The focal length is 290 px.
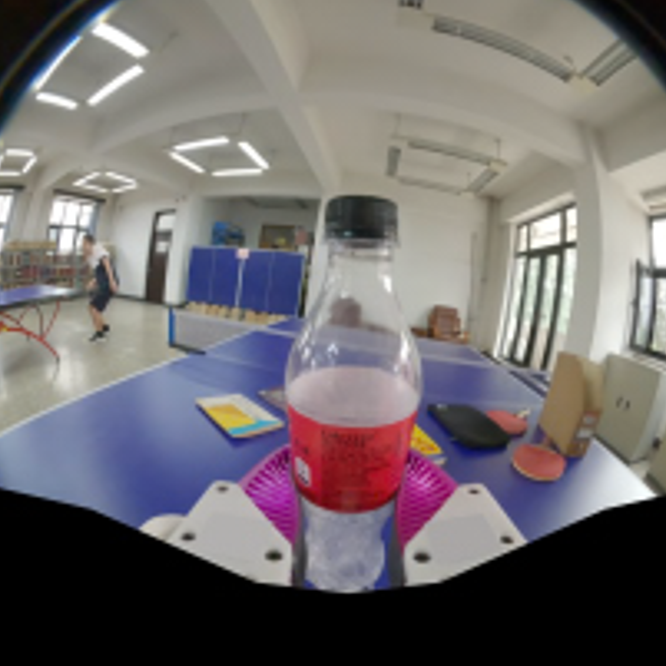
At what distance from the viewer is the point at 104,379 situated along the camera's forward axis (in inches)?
92.48

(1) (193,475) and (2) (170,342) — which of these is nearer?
(1) (193,475)

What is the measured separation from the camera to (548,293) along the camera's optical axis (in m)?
3.788

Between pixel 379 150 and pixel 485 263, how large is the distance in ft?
11.120

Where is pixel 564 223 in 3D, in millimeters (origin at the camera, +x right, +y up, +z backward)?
(3616, 1727, -3178)

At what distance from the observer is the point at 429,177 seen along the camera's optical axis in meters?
5.127

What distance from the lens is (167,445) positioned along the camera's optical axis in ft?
1.545

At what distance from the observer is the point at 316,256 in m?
5.915

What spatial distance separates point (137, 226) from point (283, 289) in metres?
5.629

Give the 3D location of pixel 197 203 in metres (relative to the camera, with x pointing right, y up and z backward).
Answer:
(-3.735, 3.478, -6.680)

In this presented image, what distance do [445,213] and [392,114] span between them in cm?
313.0

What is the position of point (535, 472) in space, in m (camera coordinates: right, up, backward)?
(0.445, -0.315, -0.469)

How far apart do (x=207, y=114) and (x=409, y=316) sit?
5433 mm

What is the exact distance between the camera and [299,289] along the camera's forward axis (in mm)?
6117

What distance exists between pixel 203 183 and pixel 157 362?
17.535 ft

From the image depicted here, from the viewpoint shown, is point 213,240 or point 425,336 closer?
point 425,336

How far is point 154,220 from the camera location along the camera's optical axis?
6.874 meters

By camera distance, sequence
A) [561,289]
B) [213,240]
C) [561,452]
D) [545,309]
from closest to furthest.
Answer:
[561,452], [561,289], [545,309], [213,240]

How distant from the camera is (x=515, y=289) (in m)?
4.952

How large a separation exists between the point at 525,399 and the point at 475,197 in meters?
6.163

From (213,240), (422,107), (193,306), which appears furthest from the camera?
(213,240)

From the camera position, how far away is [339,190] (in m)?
5.793

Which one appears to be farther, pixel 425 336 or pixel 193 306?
pixel 193 306
